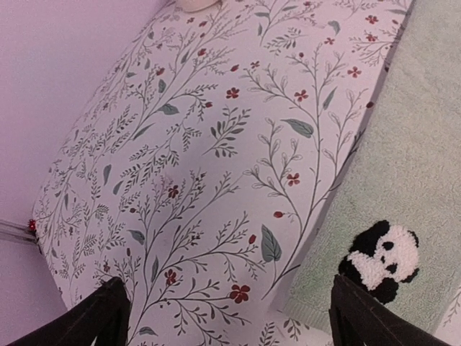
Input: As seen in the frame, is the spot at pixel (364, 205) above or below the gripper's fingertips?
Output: above
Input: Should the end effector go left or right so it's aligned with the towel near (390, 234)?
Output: right
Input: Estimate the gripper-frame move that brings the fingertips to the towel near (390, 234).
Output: 121 millimetres right / 23 millimetres down / 56 millimetres forward
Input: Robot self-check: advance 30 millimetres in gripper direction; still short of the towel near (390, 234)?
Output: yes
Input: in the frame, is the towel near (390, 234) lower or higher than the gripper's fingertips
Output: higher
